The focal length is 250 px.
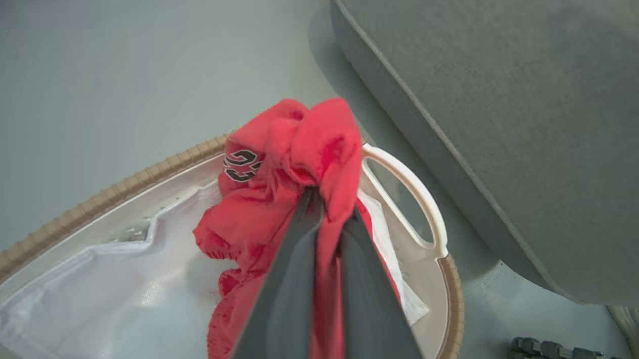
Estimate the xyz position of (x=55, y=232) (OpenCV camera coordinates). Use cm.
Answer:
(-15.2, 3.1, 13.5)

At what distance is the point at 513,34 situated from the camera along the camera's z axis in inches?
7.84

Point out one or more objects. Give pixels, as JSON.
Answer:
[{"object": "red clothing", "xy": [279, 199]}]

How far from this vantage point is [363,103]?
418 millimetres

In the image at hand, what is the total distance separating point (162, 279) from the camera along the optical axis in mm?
208

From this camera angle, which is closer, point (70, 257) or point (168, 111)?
point (70, 257)

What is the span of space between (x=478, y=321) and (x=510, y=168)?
0.910 ft

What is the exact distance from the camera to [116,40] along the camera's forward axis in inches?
12.06

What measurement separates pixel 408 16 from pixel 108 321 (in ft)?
1.30

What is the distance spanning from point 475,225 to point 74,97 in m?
0.55

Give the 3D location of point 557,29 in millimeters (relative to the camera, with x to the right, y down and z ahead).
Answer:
(190, -120, 178)

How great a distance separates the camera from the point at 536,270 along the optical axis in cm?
30.2

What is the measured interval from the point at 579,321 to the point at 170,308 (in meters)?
0.72

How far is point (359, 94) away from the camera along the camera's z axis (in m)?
0.42

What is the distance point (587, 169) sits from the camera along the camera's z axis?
0.21m

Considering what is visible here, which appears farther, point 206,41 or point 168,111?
point 206,41

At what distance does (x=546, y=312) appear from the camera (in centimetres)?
44.2

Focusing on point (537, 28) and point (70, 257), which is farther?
point (537, 28)
